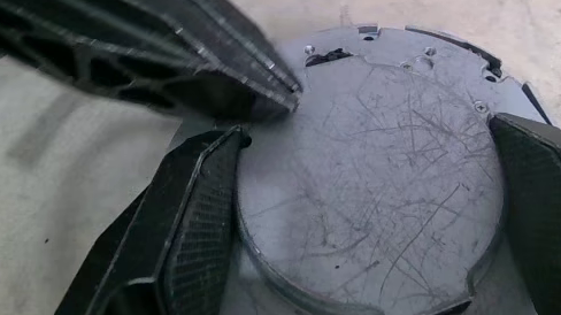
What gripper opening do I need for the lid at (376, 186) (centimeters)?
Around 5.0 centimeters, I'd say.
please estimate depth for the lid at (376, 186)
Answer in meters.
It's 0.092 meters away.
